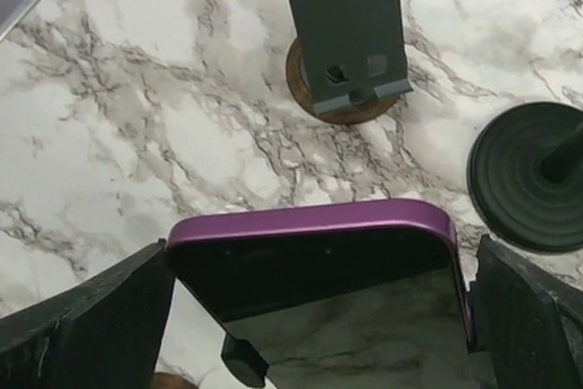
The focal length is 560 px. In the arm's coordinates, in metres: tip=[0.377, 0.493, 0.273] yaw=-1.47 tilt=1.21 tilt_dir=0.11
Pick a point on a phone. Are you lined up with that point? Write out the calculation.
Phone: pixel (344, 293)
Where the gripper would land if lowered straight down: (323, 256)
Gap right in the image ≈ 0.005 m
Gap up in the image ≈ -0.010 m
Image right, in the arm's axes = (cos(yaw), sin(yaw)) = (cos(-1.47), sin(-1.47)) = (0.101, -0.995)
Image up, in the arm's axes = (-sin(yaw), cos(yaw)) = (0.995, 0.101)
Move = gap right * image right + gap up * image up = 0.005 * (0.101, -0.995) + (-0.010) * (0.995, 0.101) = (-0.009, -0.006) m
Goal = tip + move = (0.377, 0.493) + (-0.009, -0.006) = (0.368, 0.487) m
Length of the move = sqrt((-0.009)^2 + (-0.006)^2) = 0.011 m
Lined up (within 0.02 m)? 0.011 < 0.02, so yes
